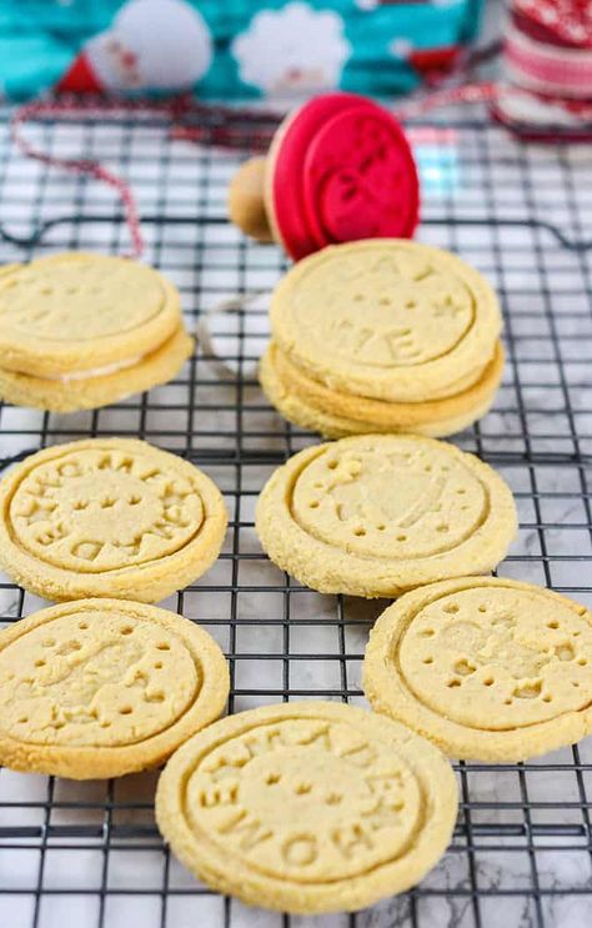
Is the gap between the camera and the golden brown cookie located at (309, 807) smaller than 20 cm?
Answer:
no
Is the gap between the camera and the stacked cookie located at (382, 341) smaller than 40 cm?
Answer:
no
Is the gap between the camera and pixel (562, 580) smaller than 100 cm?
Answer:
yes
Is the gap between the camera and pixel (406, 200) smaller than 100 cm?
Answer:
yes
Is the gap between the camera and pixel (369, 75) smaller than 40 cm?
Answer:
no
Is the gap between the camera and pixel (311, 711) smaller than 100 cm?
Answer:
yes
